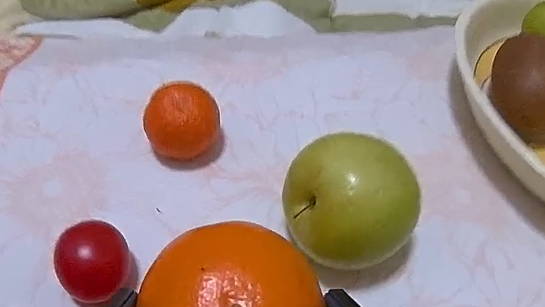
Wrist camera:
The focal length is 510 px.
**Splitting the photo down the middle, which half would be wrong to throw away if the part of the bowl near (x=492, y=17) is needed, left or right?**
right

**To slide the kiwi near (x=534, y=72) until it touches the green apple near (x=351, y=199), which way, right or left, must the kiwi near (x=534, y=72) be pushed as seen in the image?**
left

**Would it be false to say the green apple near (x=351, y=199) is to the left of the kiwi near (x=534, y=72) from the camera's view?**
no

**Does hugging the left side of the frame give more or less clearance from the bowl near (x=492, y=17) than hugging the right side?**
more

